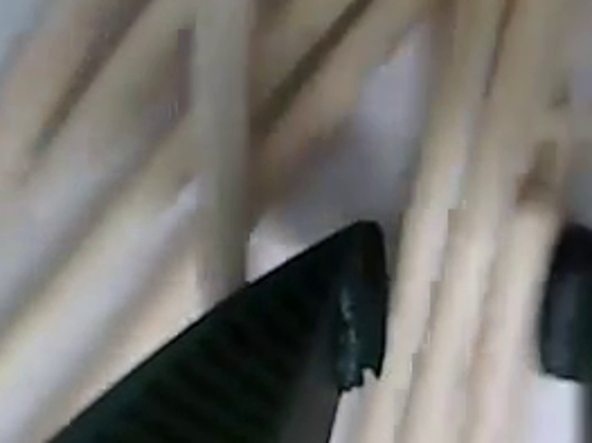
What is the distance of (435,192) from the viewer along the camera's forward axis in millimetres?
119

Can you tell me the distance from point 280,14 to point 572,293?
4.5 cm

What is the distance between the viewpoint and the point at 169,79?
0.114 metres

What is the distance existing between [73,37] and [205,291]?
33 mm

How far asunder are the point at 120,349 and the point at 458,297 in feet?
0.137

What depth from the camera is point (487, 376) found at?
0.419ft

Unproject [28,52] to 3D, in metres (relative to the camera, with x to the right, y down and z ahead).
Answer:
(-0.028, -0.018, 0.114)

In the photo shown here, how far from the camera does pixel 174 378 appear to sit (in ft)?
0.347

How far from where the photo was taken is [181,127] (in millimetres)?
116

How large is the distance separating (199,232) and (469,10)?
4.1cm

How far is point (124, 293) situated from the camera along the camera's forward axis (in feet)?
0.416

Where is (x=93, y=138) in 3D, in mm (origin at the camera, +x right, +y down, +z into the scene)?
(-22, -9, 118)

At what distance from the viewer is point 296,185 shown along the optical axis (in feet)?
0.405

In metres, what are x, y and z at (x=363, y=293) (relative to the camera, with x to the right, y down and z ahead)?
(0.008, 0.008, 0.120)

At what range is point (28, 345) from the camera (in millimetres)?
132

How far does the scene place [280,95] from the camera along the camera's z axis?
11.6 cm

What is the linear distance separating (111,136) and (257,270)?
2.5cm
